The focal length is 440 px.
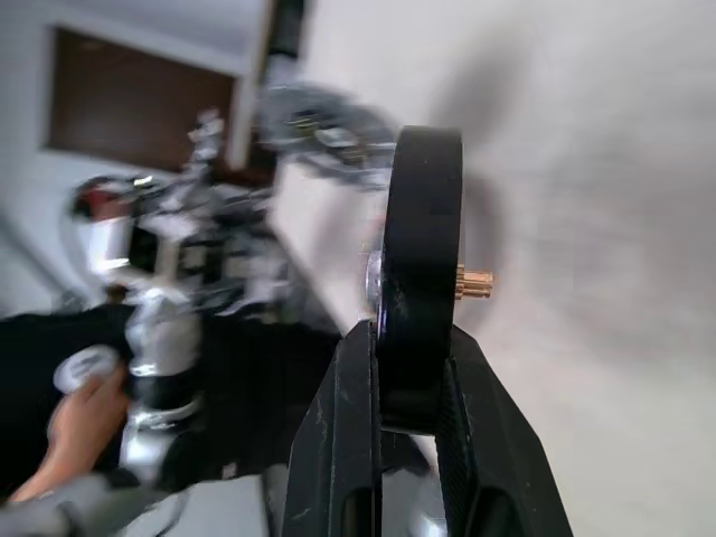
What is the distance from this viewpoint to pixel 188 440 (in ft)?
1.329

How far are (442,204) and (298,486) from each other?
53mm

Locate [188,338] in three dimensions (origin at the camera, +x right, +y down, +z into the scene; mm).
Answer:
(-137, 58, 367)

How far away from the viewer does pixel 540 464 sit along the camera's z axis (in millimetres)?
64

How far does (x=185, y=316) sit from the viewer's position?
1.170 feet

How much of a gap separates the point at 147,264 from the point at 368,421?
290 millimetres

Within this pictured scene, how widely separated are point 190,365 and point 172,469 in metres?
0.101

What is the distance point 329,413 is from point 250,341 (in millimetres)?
776

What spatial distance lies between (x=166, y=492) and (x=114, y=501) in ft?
0.140

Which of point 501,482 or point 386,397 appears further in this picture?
point 386,397

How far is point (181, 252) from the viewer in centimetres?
32.9

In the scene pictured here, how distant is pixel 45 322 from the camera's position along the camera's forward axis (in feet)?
2.563

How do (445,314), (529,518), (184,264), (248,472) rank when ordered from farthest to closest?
1. (248,472)
2. (184,264)
3. (445,314)
4. (529,518)

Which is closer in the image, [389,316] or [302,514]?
[302,514]

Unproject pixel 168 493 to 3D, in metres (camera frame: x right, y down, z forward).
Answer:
(-0.169, 0.206, 0.402)

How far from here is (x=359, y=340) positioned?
0.085 metres

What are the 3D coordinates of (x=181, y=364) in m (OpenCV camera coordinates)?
(-0.144, 0.080, 0.372)

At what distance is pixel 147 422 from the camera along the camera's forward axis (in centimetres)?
38.0

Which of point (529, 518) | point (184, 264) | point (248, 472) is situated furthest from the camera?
point (248, 472)

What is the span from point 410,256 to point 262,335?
78.9cm

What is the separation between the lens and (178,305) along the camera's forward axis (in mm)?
343

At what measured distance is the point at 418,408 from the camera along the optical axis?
8.2 centimetres

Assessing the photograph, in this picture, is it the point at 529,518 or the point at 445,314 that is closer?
the point at 529,518
